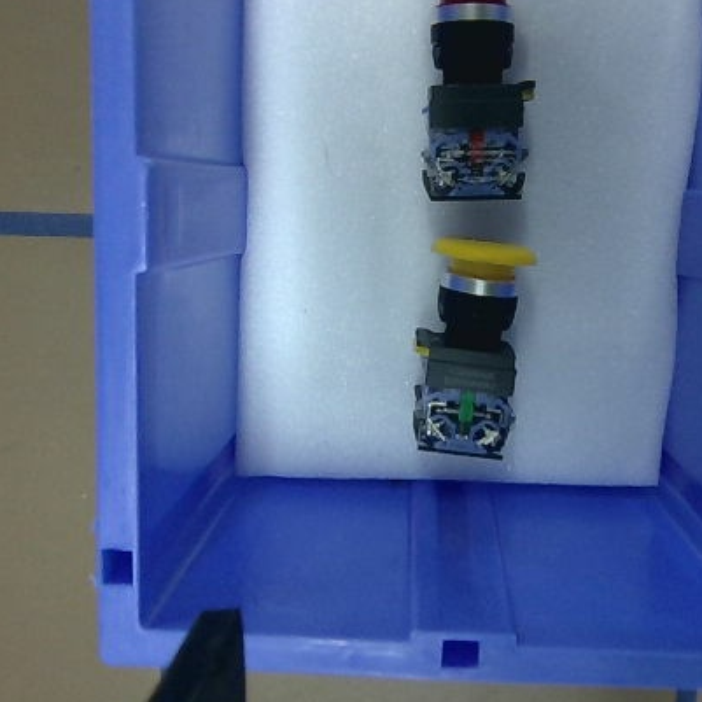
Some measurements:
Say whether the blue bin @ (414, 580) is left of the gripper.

yep

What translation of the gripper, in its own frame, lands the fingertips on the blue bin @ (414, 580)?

left by 0.8 in, down by 1.3 in, forward by 3.8 in

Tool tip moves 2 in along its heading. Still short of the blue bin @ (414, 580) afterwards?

yep

